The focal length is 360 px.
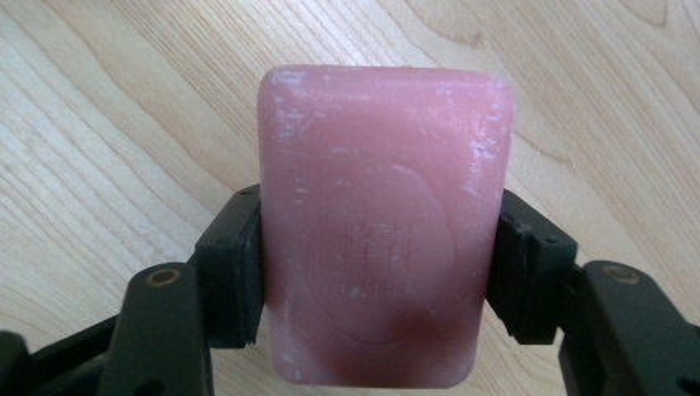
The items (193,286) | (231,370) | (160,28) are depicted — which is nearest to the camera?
(193,286)

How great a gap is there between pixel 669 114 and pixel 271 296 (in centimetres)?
17.9

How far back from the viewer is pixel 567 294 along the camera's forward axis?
0.067m

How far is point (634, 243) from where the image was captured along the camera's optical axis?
16.1 centimetres

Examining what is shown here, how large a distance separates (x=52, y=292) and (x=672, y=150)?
26.7cm

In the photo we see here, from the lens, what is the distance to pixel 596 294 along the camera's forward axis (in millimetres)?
60

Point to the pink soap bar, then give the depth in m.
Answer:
(383, 223), 0.063 m

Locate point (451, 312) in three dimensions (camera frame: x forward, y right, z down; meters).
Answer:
(0.070, 0.020, 0.023)

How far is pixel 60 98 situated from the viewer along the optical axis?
0.131 metres

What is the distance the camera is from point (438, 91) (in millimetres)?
59

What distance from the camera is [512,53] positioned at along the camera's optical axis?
5.55 inches

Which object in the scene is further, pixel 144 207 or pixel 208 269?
pixel 144 207

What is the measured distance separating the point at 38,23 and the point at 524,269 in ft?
0.564

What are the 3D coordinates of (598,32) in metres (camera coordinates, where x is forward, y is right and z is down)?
(0.142, 0.100, -0.066)

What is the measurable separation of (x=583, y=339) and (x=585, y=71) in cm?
12.4

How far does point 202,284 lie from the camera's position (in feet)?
0.215

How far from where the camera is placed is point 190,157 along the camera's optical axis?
0.139m

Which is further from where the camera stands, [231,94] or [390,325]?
[231,94]
